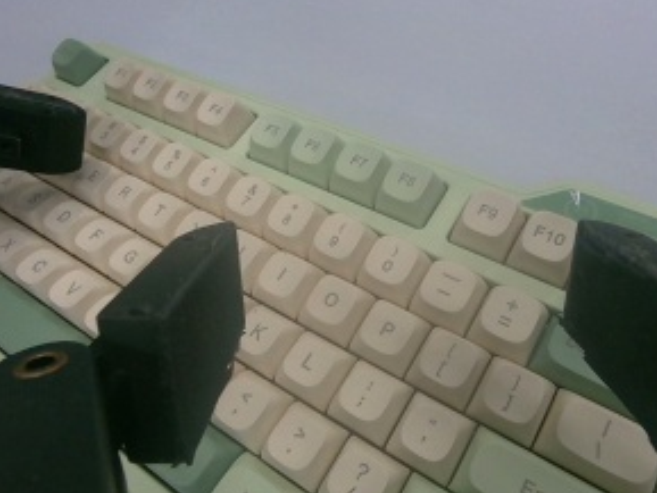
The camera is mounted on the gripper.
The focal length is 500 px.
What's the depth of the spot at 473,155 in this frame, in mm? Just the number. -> 211
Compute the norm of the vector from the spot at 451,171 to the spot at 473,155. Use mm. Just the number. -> 51
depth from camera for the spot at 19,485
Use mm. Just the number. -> 51
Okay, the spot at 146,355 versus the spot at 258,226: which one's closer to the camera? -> spot at 146,355
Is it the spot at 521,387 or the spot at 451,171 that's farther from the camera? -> spot at 451,171
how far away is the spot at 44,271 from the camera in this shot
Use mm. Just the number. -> 177
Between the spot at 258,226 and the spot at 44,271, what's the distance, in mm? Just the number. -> 75
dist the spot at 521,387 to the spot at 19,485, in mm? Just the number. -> 108
